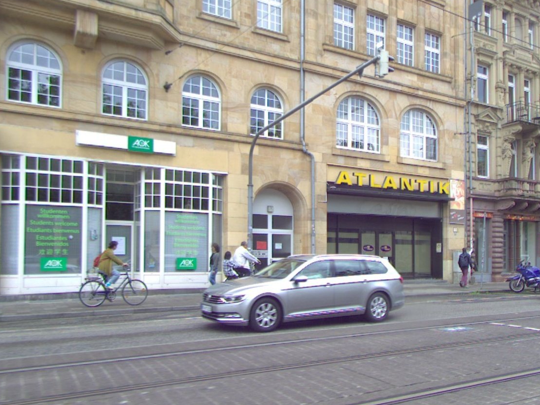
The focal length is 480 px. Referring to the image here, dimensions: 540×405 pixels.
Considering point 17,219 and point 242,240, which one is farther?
point 242,240

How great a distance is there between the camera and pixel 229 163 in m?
17.3

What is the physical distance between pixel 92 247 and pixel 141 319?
549 cm

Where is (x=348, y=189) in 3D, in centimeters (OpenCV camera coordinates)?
(330, -51, 1990)

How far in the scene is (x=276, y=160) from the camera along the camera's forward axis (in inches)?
720

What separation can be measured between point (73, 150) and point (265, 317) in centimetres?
910

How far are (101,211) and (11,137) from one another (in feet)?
10.3

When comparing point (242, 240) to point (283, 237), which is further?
point (283, 237)

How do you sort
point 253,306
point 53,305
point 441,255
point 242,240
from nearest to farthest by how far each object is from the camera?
point 253,306 → point 53,305 → point 242,240 → point 441,255

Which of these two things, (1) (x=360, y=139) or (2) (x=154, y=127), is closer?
(2) (x=154, y=127)

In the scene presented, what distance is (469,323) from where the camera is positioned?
28.9 feet

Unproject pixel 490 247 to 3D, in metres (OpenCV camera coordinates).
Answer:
(11.23, 2.20, 23.74)

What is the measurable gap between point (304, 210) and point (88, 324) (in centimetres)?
1044

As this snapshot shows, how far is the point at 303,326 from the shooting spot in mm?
9327

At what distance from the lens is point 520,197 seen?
937 inches

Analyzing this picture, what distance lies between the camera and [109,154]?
1541cm

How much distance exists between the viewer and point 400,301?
10758mm

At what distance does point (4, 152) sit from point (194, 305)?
23.0 feet

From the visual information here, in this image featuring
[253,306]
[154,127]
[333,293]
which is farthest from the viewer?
[154,127]

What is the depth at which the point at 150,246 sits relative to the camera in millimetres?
15892

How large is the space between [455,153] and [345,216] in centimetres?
675

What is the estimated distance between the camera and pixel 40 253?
47.0ft

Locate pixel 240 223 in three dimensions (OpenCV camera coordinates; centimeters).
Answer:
(-105, 75, 1735)
